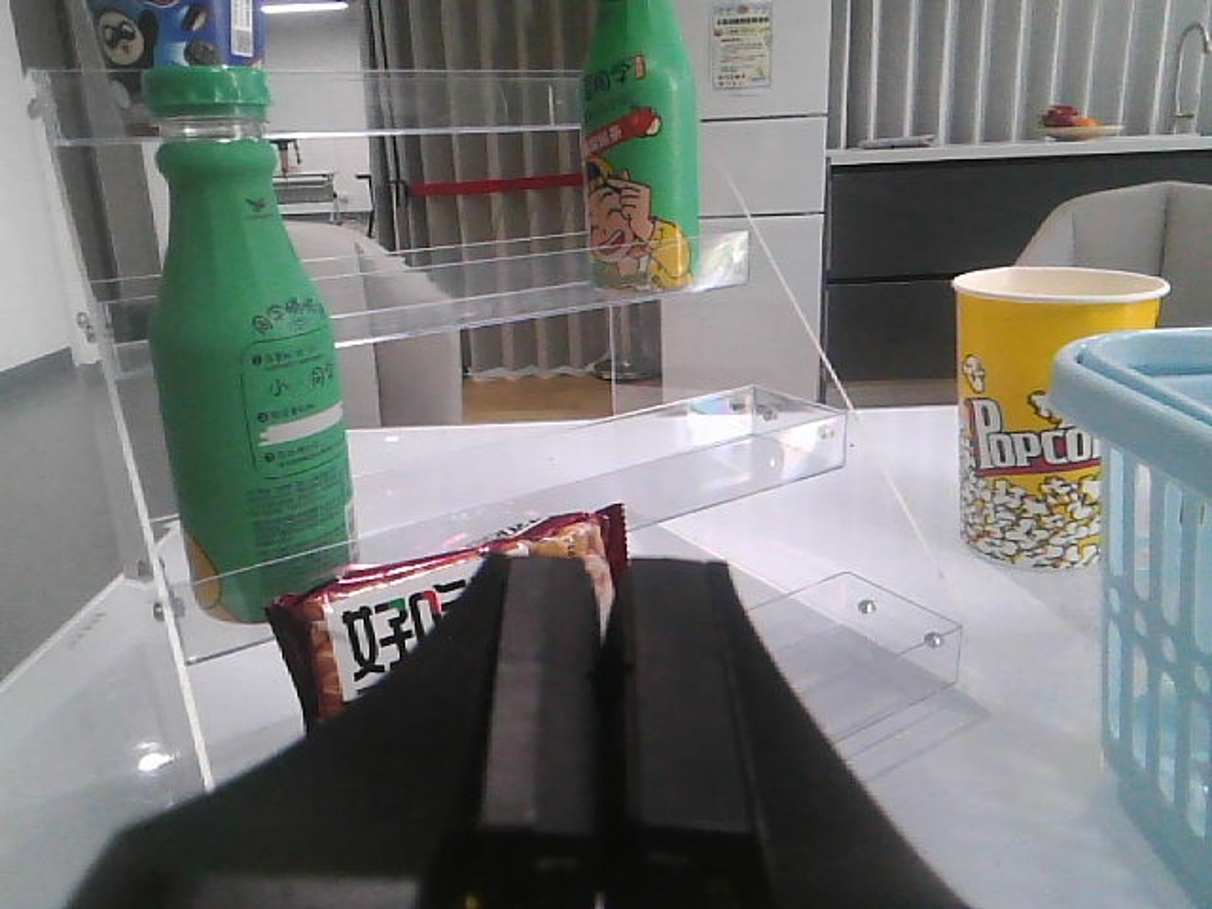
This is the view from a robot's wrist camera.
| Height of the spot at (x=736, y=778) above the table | 226 millimetres |
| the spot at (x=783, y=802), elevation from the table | 225 millimetres |
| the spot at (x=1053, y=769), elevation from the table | 0 millimetres |
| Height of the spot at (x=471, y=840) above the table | 225 millimetres |
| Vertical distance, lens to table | 275 millimetres |
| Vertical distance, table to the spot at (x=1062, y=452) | 84 millimetres |
